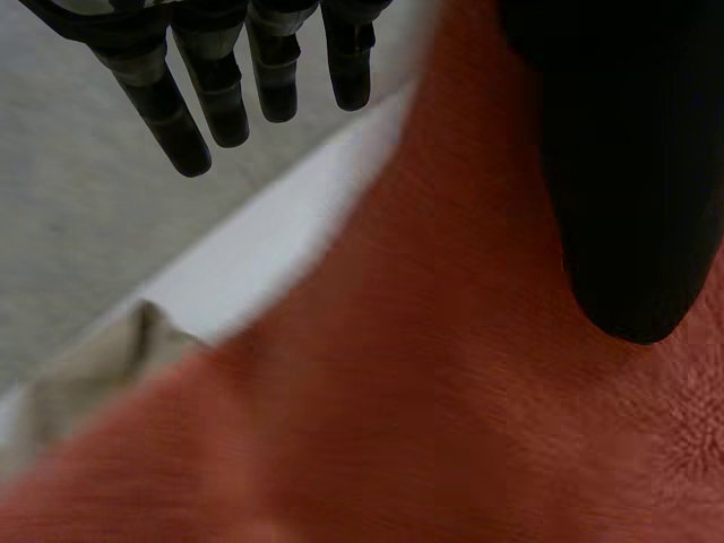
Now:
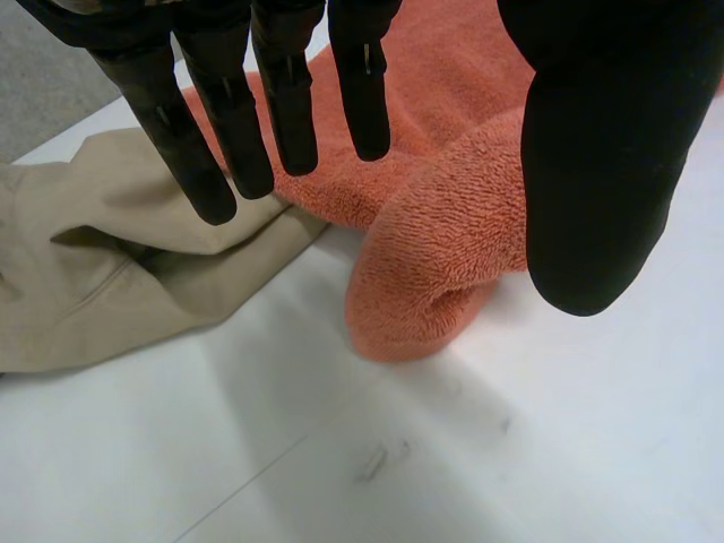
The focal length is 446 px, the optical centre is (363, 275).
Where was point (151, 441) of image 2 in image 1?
out of view
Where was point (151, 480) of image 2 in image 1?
out of view
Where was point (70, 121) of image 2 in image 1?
[0, 391]
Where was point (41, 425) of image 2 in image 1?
out of view
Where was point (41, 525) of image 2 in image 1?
out of view
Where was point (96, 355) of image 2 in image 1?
out of view
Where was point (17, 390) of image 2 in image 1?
out of view
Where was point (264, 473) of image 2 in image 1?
out of view
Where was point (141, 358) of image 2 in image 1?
out of view
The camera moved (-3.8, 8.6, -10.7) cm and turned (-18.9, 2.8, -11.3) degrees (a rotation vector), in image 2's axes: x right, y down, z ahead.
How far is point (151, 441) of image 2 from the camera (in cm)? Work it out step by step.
Same point in image 1: out of view, so can't triangulate
Depth by eye ≈ 21.6 cm
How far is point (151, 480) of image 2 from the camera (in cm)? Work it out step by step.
Same point in image 1: out of view, so can't triangulate
Depth by eye ≈ 20.5 cm
